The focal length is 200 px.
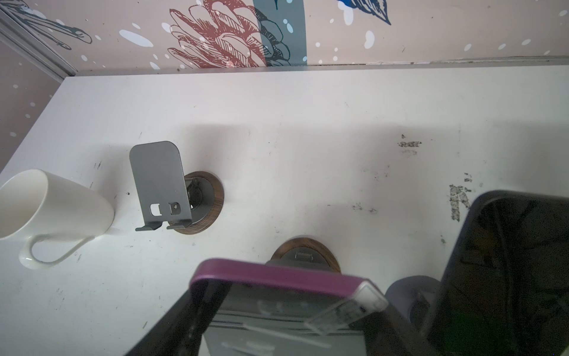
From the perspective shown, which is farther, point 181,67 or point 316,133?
point 181,67

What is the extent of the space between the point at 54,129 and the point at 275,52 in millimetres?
499

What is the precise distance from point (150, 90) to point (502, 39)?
652 mm

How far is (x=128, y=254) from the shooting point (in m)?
0.300

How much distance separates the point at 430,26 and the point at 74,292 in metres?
0.670

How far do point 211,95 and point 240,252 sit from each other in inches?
11.34

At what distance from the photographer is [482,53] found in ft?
1.129

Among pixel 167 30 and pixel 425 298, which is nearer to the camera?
pixel 425 298

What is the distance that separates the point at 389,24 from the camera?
1.091 feet

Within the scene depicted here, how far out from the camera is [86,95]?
0.460m

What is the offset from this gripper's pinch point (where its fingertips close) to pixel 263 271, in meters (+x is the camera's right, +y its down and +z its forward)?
(-0.006, -0.019, -0.024)

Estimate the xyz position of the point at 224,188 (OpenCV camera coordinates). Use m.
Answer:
(-0.094, 0.020, 0.317)

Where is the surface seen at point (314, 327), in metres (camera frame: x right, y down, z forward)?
(0.012, 0.054, 0.075)

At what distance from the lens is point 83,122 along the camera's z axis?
426 millimetres

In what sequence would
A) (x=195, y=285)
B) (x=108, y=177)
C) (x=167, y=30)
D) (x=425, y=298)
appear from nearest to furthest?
(x=195, y=285) → (x=425, y=298) → (x=108, y=177) → (x=167, y=30)

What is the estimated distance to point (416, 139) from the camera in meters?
0.297

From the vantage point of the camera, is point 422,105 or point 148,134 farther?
point 148,134

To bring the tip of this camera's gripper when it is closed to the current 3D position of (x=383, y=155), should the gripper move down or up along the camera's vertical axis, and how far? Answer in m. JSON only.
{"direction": "up", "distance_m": 0.078}

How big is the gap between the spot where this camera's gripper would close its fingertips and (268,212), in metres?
0.198

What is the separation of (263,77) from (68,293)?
1.478 feet

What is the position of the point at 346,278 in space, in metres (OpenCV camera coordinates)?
(0.021, 0.033, 0.067)

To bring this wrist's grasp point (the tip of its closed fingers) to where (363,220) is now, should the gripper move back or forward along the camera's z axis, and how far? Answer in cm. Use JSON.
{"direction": "forward", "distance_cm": 17.2}

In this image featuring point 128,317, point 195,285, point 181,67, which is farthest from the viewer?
point 181,67

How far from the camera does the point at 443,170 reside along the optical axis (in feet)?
0.899

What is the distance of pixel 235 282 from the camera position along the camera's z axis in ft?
0.228

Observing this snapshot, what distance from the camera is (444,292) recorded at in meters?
0.133

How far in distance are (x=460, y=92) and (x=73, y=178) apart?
68.6cm
